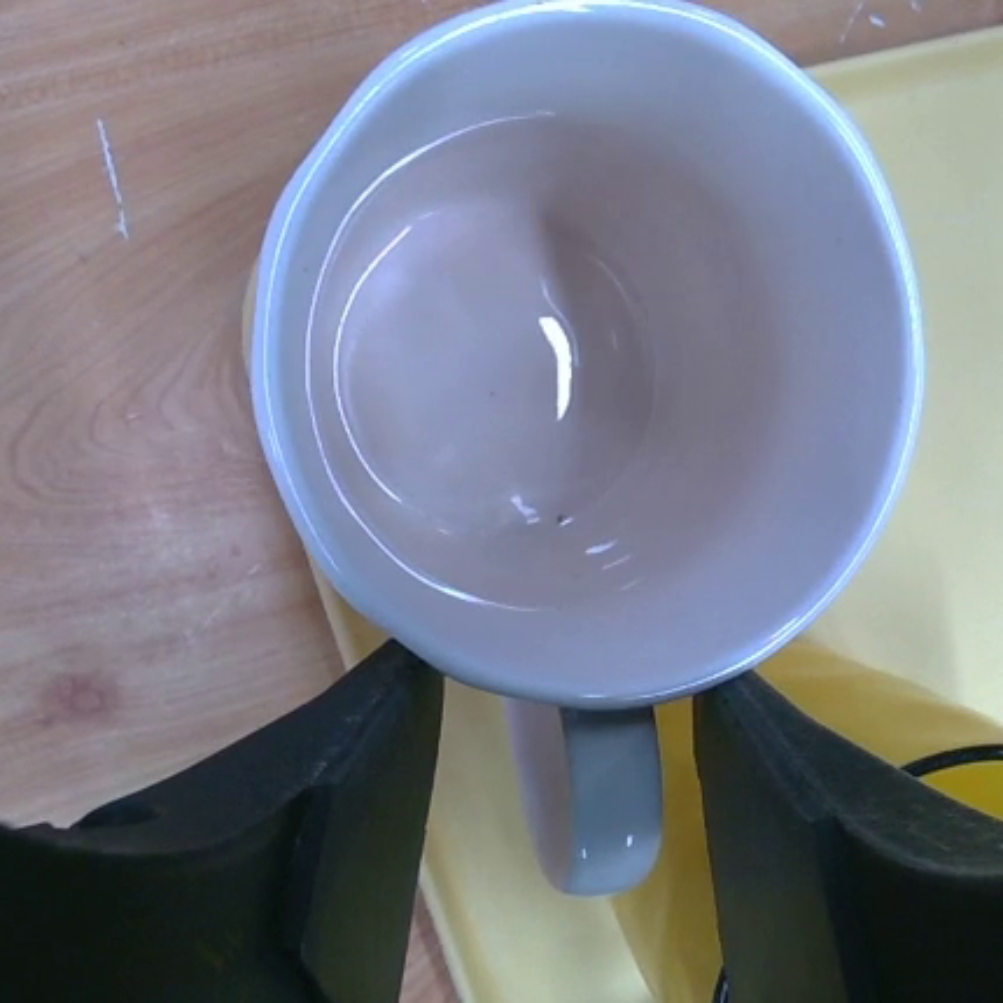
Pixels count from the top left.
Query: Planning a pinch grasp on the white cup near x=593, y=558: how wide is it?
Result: ~0.085 metres
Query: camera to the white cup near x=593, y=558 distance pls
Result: ~0.158 metres
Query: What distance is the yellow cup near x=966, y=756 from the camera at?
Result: ~0.144 metres
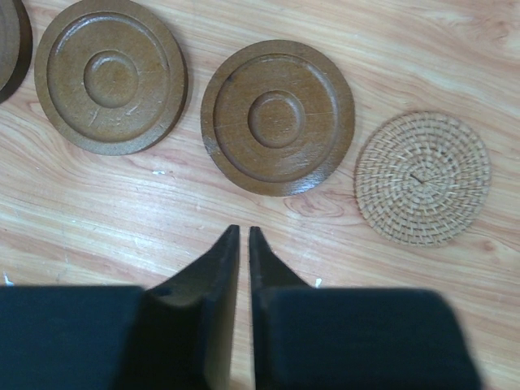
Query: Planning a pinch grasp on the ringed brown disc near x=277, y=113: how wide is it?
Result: ~0.108 metres
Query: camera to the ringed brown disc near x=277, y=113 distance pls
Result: ~0.227 metres
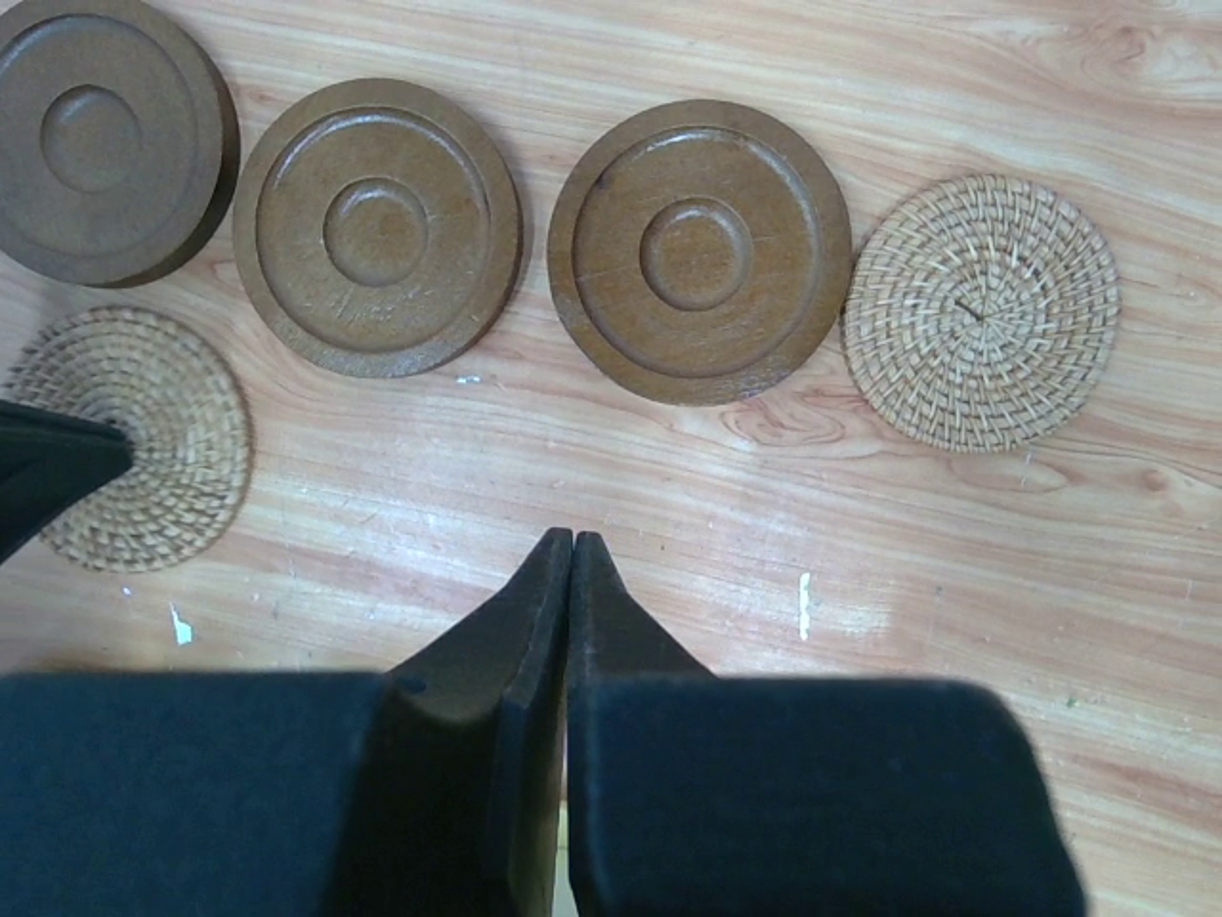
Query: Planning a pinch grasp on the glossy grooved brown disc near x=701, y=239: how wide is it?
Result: ~0.109 metres
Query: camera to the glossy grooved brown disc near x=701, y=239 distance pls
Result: ~0.273 metres
